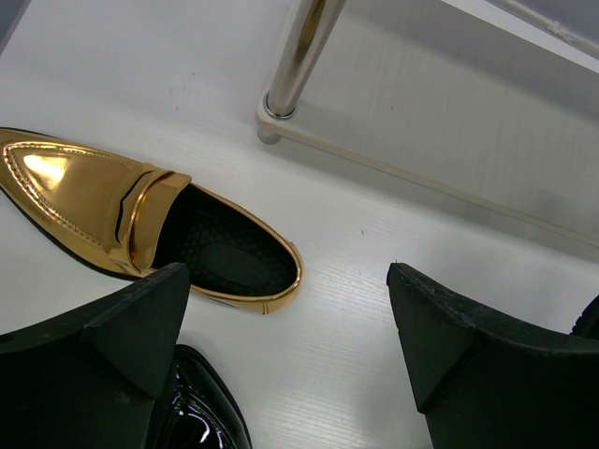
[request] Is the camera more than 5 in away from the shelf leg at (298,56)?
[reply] Yes.
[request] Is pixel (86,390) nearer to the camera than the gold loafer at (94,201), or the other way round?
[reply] Pixel (86,390).
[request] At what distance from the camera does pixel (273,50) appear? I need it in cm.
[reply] 40.2 cm.
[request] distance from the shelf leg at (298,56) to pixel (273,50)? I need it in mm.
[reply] 181 mm.
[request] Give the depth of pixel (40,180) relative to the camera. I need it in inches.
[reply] 11.4 in.
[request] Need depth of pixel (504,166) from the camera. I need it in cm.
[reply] 37.1 cm.
